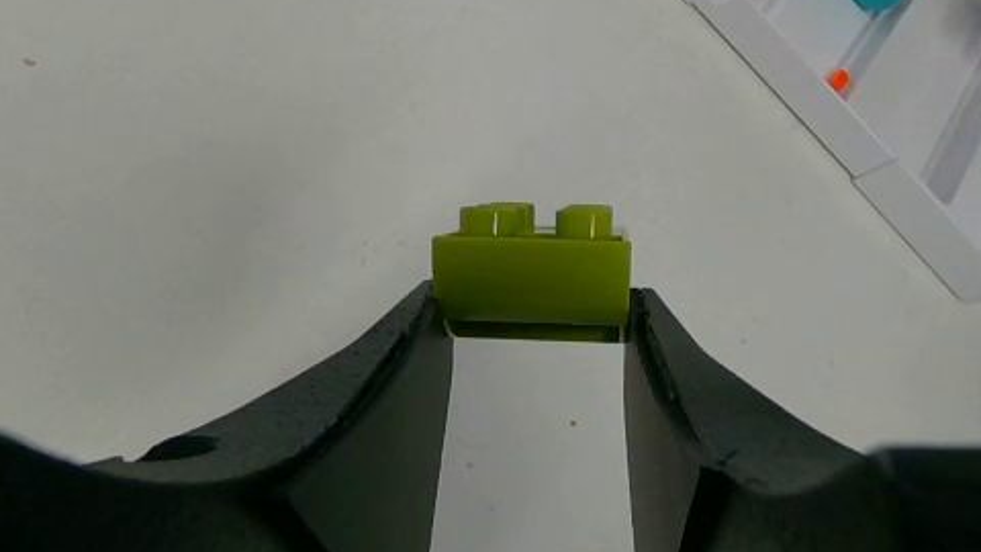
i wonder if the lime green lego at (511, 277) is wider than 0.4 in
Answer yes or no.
Yes.
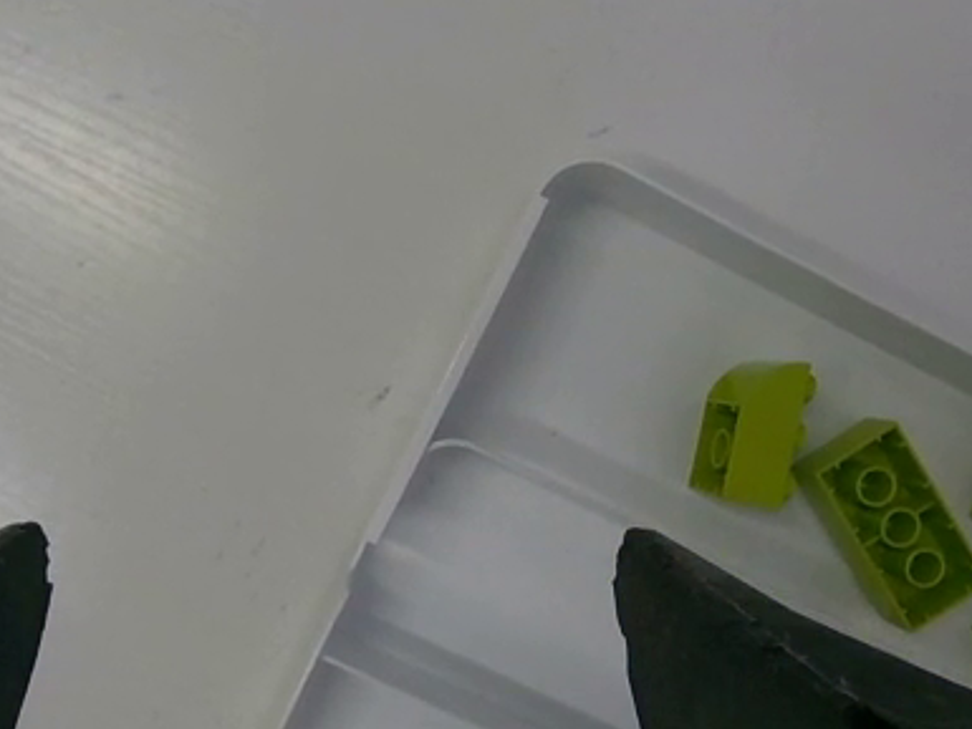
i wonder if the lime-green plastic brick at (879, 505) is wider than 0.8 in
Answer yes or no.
Yes.
